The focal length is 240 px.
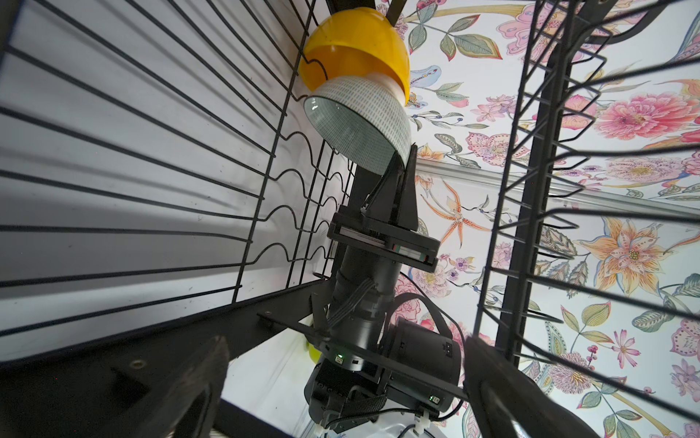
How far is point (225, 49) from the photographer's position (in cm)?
15.2

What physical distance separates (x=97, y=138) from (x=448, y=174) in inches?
32.41

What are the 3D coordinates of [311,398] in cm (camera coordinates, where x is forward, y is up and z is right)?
(23.4, -16.4, -3.3)

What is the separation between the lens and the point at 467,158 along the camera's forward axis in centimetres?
72.5

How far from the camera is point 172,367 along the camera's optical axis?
0.417 feet

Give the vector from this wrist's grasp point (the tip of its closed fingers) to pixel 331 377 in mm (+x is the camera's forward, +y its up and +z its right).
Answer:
(141, -96, -14)

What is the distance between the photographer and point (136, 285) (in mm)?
143

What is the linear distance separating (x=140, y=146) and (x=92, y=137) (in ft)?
0.06

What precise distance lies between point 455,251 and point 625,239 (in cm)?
43.6

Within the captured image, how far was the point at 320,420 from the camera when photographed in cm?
22.9

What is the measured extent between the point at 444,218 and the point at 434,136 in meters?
0.26

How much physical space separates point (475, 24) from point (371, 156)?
0.26 m

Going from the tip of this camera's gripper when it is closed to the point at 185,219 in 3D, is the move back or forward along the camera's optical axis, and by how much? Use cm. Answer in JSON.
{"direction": "forward", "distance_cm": 6.6}

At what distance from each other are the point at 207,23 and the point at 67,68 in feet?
0.23

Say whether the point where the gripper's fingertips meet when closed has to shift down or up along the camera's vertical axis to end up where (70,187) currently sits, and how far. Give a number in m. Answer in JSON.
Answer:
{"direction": "up", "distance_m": 0.061}

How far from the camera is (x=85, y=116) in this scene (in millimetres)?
103

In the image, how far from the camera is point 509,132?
22.16 inches

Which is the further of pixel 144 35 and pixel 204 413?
pixel 144 35

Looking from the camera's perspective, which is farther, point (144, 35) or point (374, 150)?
point (374, 150)

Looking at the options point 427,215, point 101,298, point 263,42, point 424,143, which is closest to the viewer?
point 101,298

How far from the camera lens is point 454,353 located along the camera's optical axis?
0.21 metres

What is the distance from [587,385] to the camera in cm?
64.0

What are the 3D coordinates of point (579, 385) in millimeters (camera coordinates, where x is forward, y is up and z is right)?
(645, -422, 612)

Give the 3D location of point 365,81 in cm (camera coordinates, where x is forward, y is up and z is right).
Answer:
(20.3, 10.1, 1.6)

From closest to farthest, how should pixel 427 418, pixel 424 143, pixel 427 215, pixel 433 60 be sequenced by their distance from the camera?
1. pixel 427 418
2. pixel 433 60
3. pixel 424 143
4. pixel 427 215

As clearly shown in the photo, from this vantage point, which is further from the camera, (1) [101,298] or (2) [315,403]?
(2) [315,403]

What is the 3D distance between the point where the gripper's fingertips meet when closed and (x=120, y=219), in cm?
13.0
